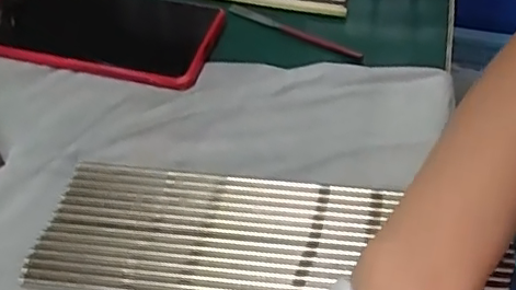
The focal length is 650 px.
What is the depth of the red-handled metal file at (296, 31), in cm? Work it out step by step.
Opposite edges: (228, 7), (363, 60)
True size ≈ 10.2 cm
Size in pixels = √((363 − 228)² + (60 − 7)²) = 145 px
Distance from the camera = focal length × true size / size in pixels = 650 × 10.2 / 145 = 45.7 cm
